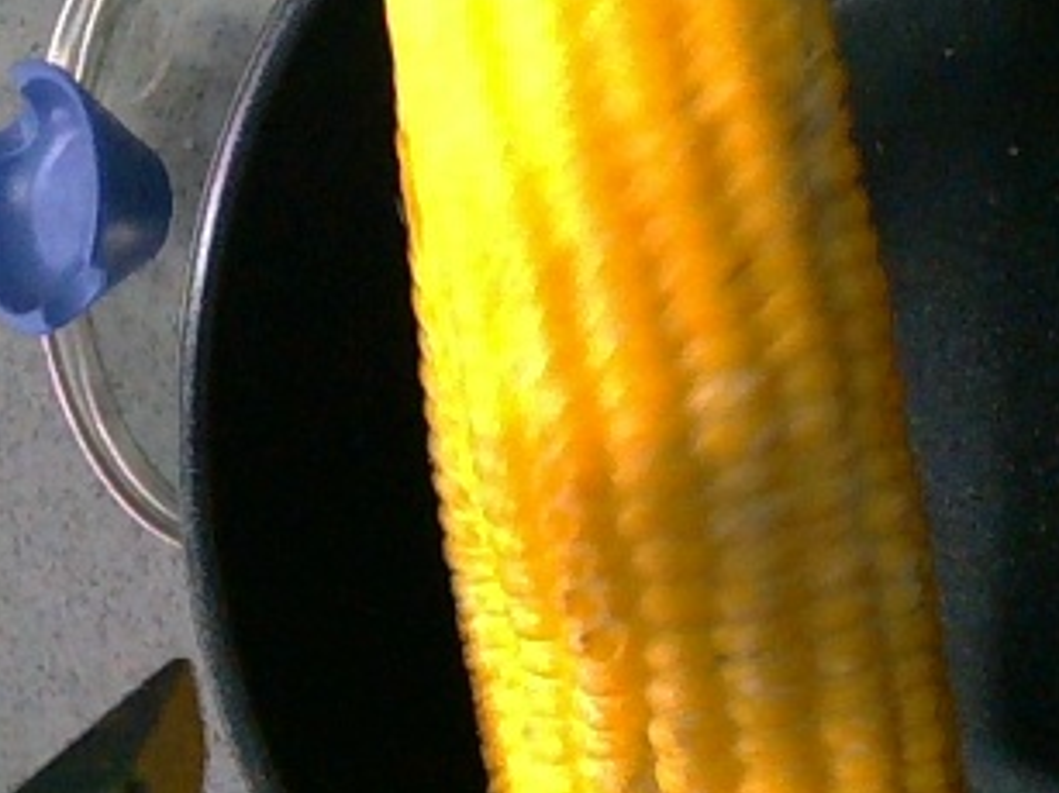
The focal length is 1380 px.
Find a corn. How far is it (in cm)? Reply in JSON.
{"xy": [674, 474], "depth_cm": 13.1}
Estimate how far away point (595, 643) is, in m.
0.136
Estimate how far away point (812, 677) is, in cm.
13.4
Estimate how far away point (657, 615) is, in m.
0.134
